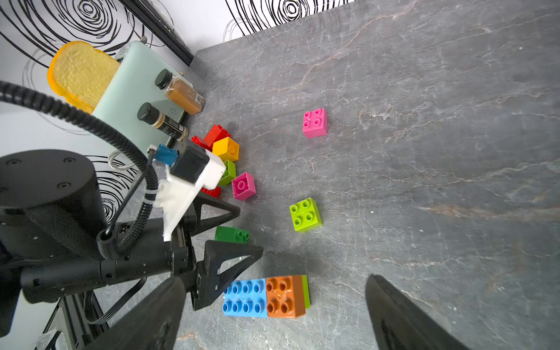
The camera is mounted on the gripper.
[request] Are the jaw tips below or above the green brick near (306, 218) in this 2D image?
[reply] below
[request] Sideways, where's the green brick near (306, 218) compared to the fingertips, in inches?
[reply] right: 1.5 inches
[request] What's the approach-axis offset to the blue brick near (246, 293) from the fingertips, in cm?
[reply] 7.7 centimetres
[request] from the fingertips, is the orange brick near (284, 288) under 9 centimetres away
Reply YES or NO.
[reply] NO
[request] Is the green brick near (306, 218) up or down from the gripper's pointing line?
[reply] down
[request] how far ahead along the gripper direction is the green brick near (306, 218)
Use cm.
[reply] 12.9 centimetres
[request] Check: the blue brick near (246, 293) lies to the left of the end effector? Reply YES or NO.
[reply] YES
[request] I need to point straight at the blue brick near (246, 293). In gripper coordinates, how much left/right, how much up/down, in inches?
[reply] left: 1.3 inches, down: 4.7 inches
